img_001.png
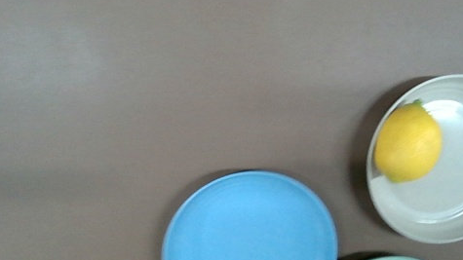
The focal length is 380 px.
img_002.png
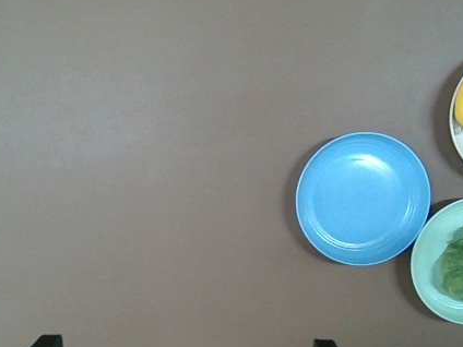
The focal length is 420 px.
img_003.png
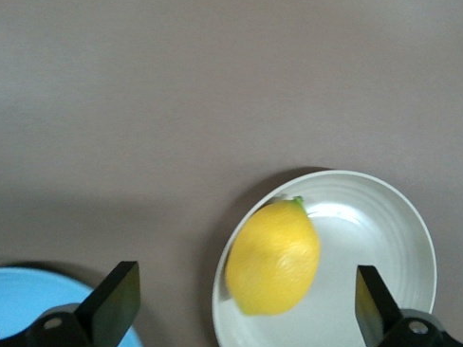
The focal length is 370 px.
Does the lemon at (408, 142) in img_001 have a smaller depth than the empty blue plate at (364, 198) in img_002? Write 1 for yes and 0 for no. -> 1
